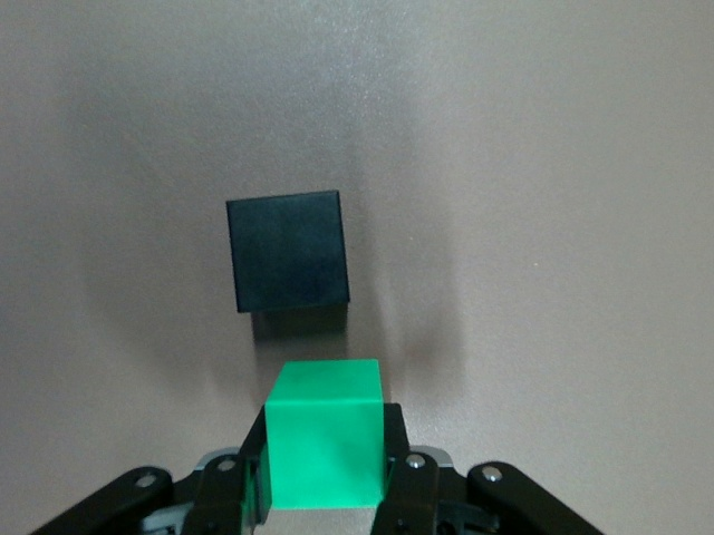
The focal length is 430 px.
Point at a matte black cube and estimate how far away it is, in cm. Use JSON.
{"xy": [289, 249], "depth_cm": 12.5}
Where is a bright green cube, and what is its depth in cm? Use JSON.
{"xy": [328, 437], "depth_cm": 12.2}
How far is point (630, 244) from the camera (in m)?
0.169
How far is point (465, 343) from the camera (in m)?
0.167
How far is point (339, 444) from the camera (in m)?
0.122
